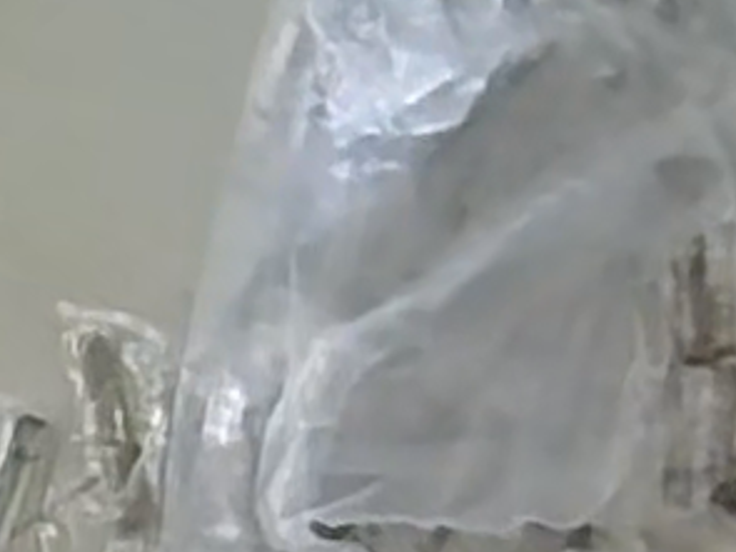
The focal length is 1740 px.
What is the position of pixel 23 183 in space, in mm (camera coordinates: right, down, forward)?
(-110, -30, 556)

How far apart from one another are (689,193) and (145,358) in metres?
0.171

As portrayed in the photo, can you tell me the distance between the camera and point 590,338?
0.506 meters

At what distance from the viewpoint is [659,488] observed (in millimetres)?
513

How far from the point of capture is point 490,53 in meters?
0.490

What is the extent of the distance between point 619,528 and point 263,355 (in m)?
0.117

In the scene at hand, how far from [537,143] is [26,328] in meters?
0.168

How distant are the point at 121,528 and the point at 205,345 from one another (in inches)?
2.47

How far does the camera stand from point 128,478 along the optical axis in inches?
20.65

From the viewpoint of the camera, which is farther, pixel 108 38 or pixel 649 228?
pixel 108 38

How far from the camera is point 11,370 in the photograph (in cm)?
53.8

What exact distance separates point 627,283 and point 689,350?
27 mm

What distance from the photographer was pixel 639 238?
508 millimetres

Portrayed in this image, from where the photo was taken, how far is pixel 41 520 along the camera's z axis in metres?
0.527

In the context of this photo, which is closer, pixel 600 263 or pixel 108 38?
pixel 600 263

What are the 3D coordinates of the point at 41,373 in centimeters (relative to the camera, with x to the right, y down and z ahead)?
(-10.1, 3.0, 53.8)

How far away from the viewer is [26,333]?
54.1cm

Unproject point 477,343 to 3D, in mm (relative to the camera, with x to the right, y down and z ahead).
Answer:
(32, 20, 506)

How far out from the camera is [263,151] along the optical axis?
512 mm

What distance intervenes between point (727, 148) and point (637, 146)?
0.026m
